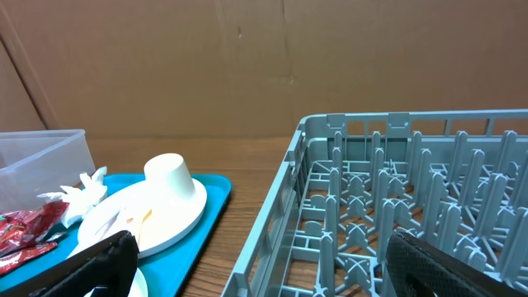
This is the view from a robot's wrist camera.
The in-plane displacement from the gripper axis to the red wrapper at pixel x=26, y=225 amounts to 33 cm left and 19 cm down.
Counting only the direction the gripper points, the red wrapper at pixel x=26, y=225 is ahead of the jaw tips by 22 cm.
